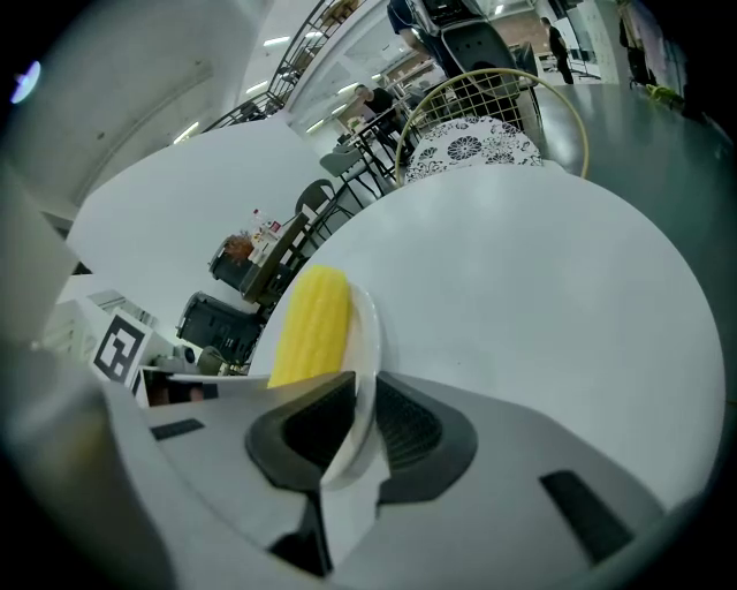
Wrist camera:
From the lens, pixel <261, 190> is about 2270 mm away.
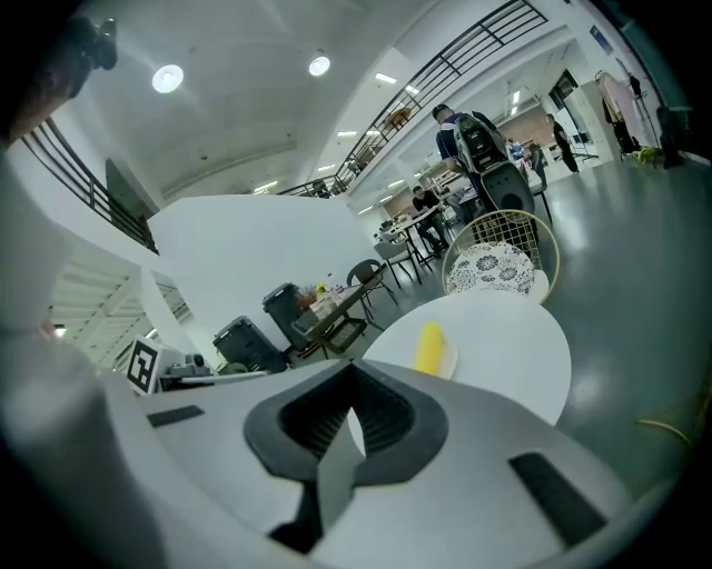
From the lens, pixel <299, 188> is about 5158 mm away.
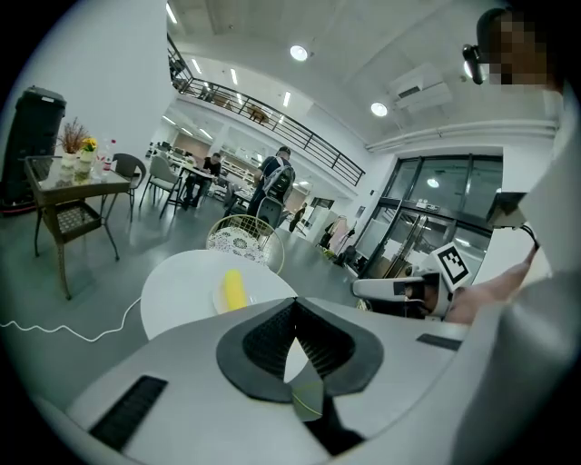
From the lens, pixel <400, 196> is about 3852 mm away.
